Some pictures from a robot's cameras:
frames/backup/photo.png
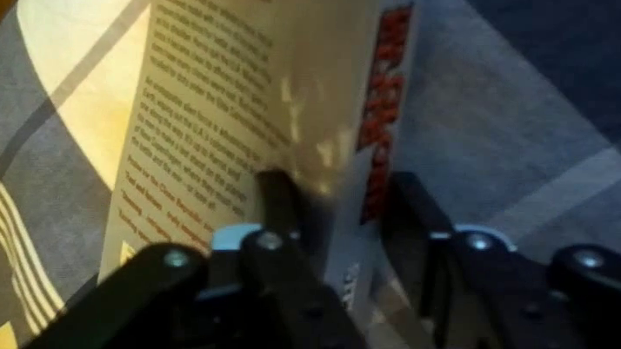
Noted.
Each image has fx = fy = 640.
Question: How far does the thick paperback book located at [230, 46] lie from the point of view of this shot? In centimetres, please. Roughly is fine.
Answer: 18 centimetres

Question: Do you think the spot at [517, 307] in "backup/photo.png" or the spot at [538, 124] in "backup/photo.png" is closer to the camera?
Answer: The spot at [517, 307] in "backup/photo.png"

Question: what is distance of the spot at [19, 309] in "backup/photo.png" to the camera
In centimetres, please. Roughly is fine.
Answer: 32 centimetres

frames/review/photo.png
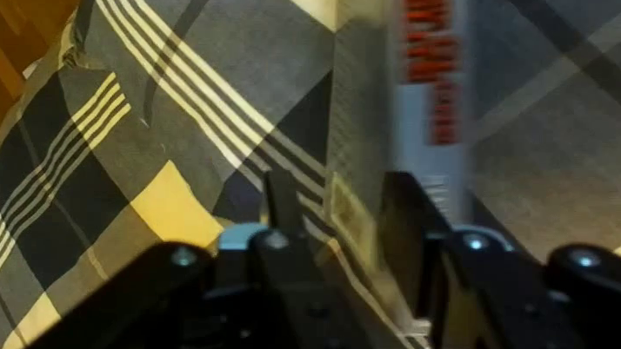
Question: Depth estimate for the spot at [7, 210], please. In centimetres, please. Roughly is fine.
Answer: 62 centimetres

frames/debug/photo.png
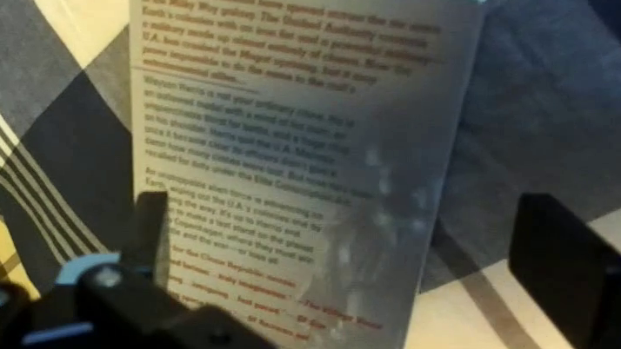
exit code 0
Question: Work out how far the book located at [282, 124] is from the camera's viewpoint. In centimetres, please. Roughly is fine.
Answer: 20 centimetres

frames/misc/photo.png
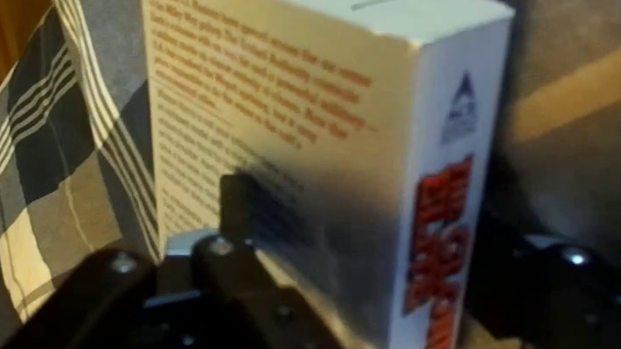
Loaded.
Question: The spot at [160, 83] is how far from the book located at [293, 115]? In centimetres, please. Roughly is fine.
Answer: 6 centimetres

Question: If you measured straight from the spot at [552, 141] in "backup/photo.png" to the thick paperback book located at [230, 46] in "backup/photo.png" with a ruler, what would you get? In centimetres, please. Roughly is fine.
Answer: 9 centimetres

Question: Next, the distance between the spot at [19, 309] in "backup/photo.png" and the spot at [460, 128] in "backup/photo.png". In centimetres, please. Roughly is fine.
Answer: 24 centimetres

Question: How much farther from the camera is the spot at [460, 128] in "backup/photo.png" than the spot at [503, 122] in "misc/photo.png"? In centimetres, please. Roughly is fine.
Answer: 6 centimetres

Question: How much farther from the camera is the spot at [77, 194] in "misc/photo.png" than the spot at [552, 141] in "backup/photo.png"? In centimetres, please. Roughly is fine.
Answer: 34 centimetres

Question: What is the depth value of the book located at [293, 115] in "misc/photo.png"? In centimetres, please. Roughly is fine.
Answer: 14 centimetres

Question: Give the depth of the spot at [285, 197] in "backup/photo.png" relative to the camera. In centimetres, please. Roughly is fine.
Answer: 15 centimetres

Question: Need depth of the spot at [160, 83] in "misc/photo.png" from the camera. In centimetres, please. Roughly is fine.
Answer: 18 centimetres

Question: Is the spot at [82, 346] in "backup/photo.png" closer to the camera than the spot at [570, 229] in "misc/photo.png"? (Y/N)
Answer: Y

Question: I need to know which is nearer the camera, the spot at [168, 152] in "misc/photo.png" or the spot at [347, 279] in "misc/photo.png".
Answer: The spot at [347, 279] in "misc/photo.png"

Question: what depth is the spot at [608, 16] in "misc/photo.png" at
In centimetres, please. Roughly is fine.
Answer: 12 centimetres

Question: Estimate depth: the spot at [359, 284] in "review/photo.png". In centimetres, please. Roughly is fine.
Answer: 35 centimetres

